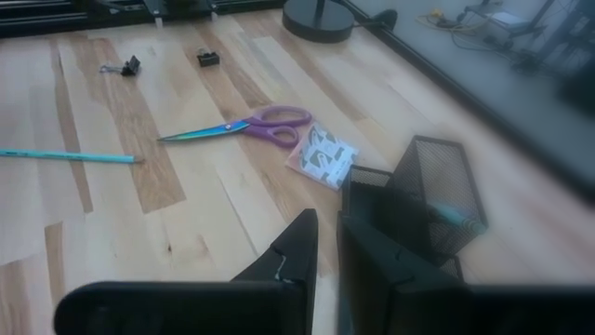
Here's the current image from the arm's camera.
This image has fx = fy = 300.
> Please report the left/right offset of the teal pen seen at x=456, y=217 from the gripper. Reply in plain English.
Compared with the fingertips, the teal pen seen at x=456, y=217 sits off to the side by 0.11 m to the right.
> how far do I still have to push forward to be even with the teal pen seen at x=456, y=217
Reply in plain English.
The approach-axis offset between the TCP and the teal pen seen at x=456, y=217 is 0.11 m.
